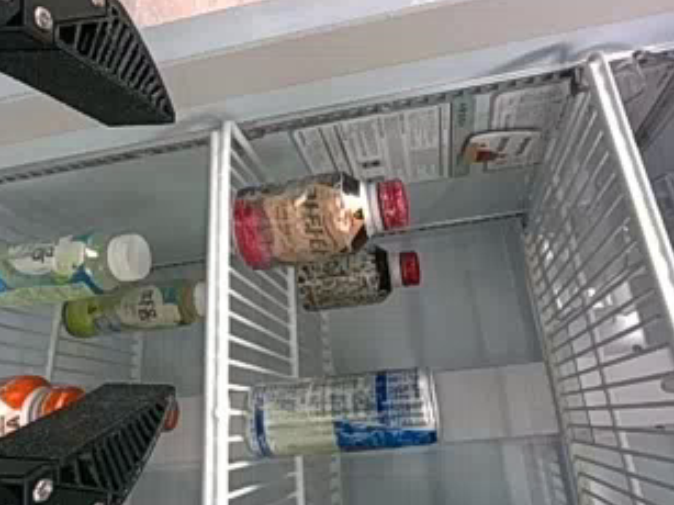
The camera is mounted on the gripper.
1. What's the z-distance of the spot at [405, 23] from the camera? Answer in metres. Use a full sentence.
Along the camera's viewing axis, the spot at [405, 23] is 0.322 m out.
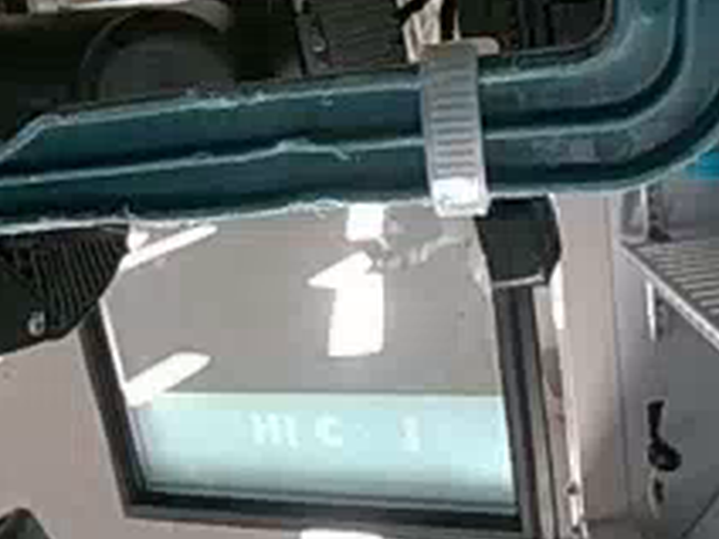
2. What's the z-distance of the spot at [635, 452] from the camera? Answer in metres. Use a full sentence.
Along the camera's viewing axis, the spot at [635, 452] is 0.760 m out.
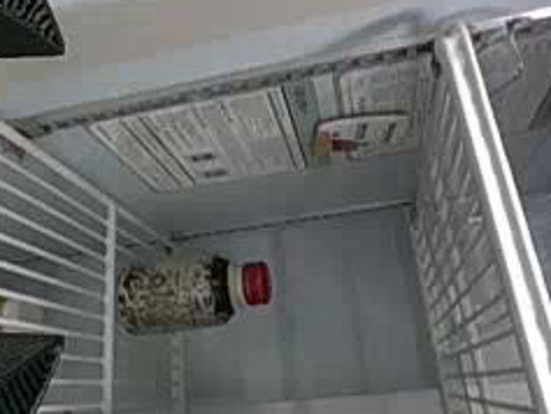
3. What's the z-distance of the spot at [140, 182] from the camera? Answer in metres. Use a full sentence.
Along the camera's viewing axis, the spot at [140, 182] is 0.445 m out.
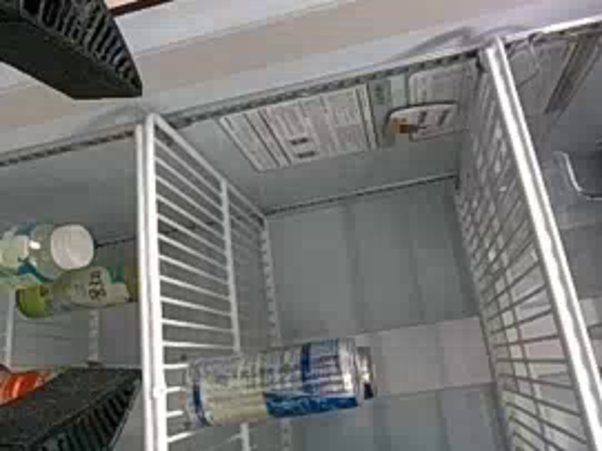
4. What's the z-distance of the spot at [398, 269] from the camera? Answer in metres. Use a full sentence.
Along the camera's viewing axis, the spot at [398, 269] is 0.668 m out.
